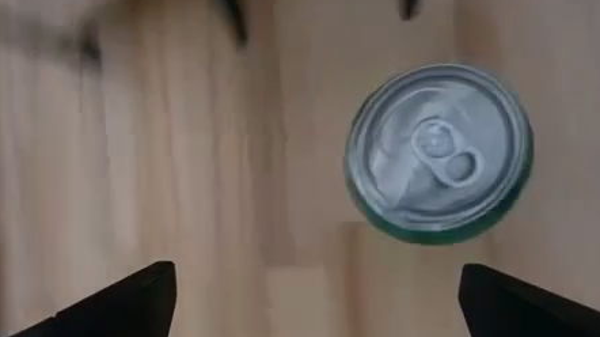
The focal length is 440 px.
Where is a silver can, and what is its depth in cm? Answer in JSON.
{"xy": [440, 136], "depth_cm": 13.7}
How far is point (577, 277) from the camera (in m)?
0.230
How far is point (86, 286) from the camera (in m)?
0.337
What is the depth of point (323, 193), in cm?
27.7
